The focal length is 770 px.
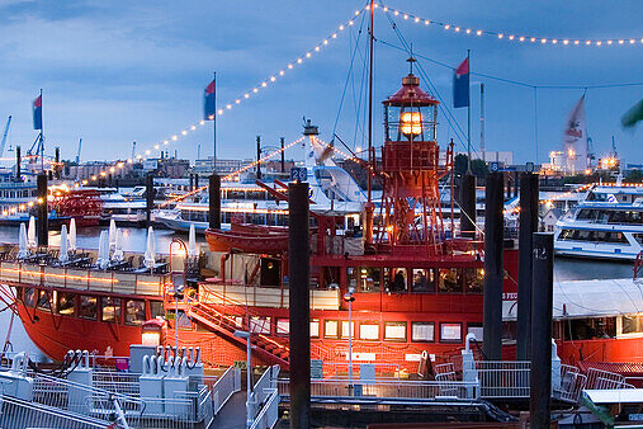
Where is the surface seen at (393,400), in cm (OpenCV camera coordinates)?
(214, 543, 2280)

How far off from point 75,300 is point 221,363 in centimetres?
623

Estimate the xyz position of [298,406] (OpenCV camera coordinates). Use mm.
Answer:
(-518, 4497, 18326)

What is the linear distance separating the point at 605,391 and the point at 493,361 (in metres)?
3.41

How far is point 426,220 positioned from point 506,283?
3.92 meters

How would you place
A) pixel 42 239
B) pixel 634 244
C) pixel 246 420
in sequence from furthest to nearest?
pixel 634 244 → pixel 42 239 → pixel 246 420

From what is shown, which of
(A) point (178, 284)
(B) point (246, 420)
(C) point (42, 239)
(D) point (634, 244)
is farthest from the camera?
(D) point (634, 244)

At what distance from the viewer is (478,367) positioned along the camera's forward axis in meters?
23.9

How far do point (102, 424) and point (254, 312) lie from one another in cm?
843

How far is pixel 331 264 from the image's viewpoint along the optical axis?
88.2 feet

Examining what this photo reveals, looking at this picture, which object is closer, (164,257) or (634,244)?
(164,257)

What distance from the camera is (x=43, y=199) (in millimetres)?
55694

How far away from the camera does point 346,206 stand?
7472cm

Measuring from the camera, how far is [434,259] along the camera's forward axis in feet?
87.5

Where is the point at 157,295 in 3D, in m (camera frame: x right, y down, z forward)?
(-5.55, 2.74, 26.64)

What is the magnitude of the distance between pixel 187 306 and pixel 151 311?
2.12m

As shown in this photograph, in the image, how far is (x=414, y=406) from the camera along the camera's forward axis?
74.3 ft

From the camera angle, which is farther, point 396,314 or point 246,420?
point 396,314

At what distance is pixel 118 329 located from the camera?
1109 inches

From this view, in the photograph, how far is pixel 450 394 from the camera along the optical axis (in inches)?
904

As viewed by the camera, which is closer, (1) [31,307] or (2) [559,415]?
(2) [559,415]

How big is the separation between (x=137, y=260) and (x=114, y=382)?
8.25 meters

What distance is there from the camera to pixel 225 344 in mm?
27341
